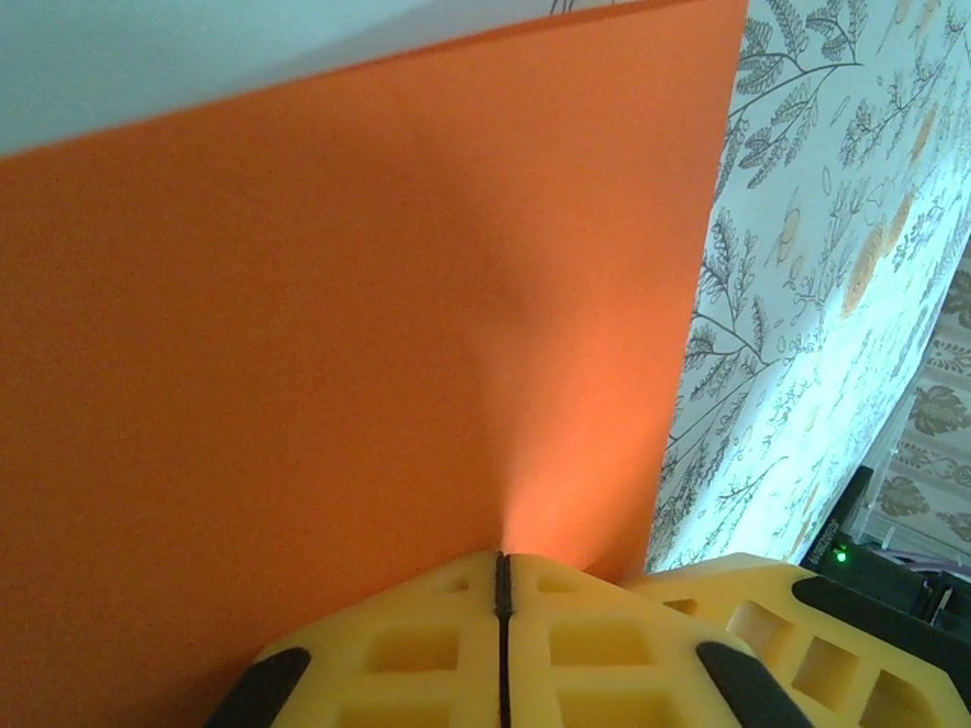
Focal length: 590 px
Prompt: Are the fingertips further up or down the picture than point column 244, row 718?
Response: up

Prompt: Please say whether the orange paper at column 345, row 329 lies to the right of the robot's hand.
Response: no

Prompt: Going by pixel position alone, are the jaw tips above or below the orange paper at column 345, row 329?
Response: below

